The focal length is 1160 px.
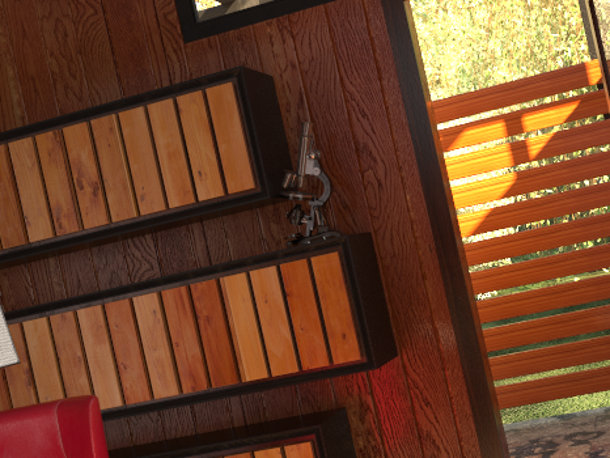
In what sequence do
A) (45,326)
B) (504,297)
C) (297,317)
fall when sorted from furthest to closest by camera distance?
(504,297) > (45,326) > (297,317)

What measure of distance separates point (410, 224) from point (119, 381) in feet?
3.28

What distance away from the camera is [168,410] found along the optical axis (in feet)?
12.3

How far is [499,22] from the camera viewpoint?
11.7 m

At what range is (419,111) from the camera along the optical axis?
351 centimetres

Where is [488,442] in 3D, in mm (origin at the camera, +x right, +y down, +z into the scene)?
(553, 644, 3470)

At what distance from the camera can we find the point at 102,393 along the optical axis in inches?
137

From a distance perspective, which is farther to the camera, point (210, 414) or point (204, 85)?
point (210, 414)

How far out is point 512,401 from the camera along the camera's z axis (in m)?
6.68

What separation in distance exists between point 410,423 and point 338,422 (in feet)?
0.75

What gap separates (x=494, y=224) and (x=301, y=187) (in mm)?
3441

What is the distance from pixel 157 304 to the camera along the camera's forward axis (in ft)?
11.2

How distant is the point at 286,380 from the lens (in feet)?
11.0

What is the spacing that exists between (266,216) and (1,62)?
106 cm

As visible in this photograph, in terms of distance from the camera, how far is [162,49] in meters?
3.74

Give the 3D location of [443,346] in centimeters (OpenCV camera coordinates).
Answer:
(42, 36, 351)

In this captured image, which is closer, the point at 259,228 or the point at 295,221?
the point at 295,221

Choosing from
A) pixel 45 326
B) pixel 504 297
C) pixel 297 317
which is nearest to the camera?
pixel 297 317

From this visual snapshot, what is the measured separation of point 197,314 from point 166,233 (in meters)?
0.45

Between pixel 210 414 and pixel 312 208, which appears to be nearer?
pixel 312 208

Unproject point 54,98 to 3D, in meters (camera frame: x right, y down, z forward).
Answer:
(-0.83, -0.43, 3.85)

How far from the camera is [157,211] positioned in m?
3.42

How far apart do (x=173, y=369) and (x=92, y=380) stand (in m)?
0.27
